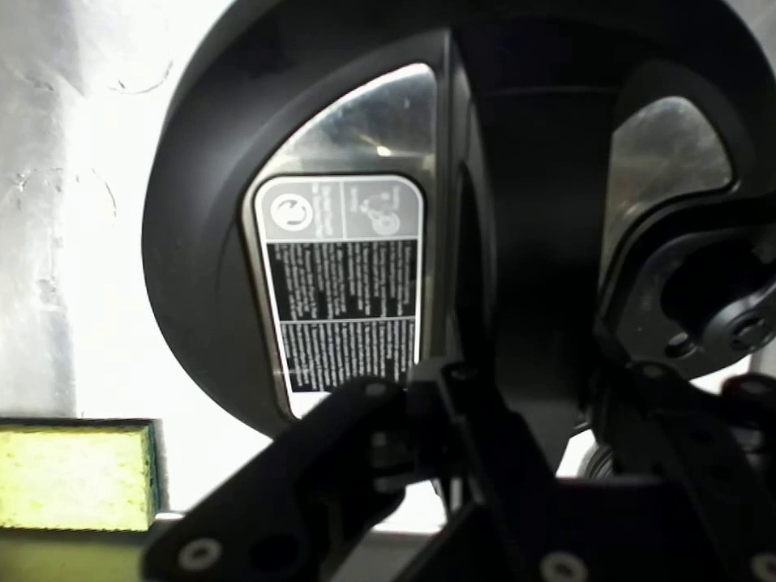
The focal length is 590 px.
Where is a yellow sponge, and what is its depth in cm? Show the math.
Location: (64, 475)
Endpoints: (60, 528), (61, 422)
Size in the image = √((61 − 60)² + (528 − 422)²) = 106 px
Physical size ≈ 7.4 cm
Distance from the camera = focal length × physical size / size in the image = 590 × 7.4 / 106 = 41.2 cm
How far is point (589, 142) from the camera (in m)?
0.13
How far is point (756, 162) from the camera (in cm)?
16.9
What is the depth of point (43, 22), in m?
0.35
